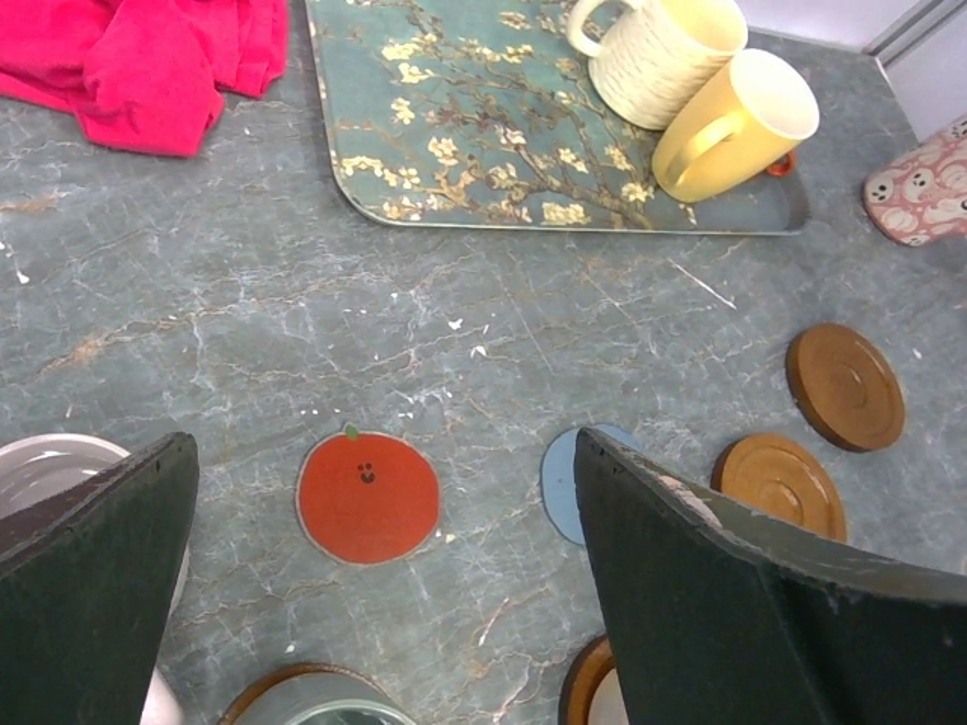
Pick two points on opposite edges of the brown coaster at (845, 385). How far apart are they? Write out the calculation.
Real size ≈ 10.6 cm
Edge pixels: (809, 330), (881, 446)
Apparent size = √((881 − 809)² + (446 − 330)²) = 137 px
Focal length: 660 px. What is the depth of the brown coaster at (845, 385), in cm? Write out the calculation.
Depth = focal length × real size ÷ apparent size = 660 × 10.6 ÷ 137 = 51.1 cm
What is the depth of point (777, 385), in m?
0.516
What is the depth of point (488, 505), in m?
0.407
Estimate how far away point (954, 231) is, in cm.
60.7
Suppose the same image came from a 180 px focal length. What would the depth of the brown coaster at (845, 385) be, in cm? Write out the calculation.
Depth = focal length × real size ÷ apparent size = 180 × 10.6 ÷ 137 = 13.9 cm
